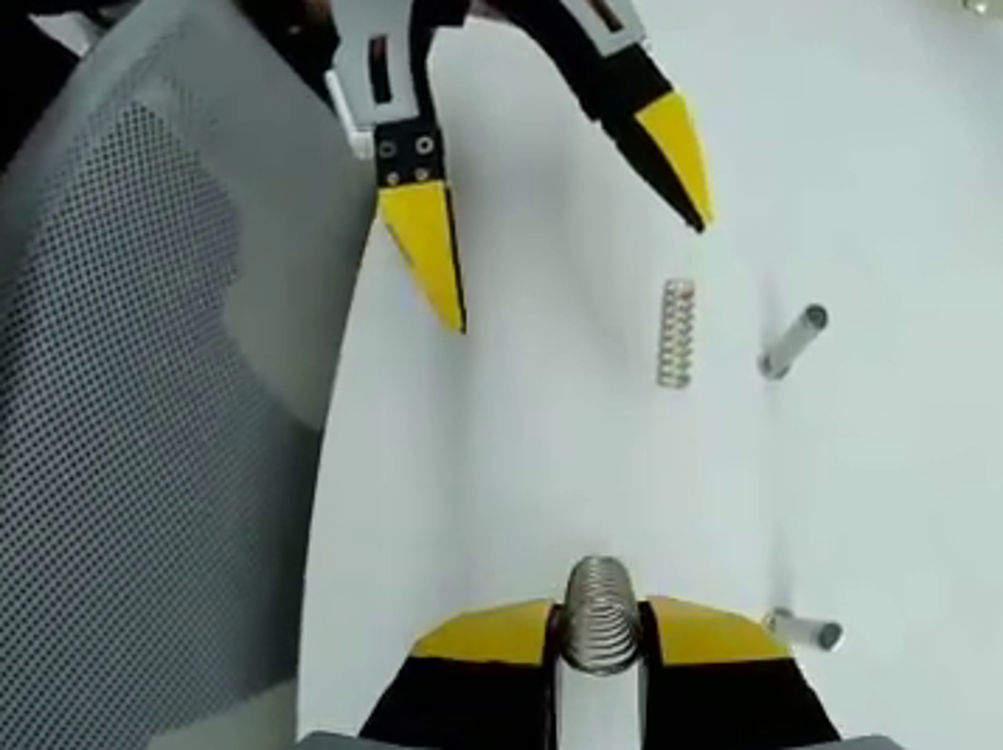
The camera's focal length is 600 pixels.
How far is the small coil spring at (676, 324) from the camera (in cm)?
30.5
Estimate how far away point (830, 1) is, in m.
0.41
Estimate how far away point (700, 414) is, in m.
0.28
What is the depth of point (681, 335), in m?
0.29
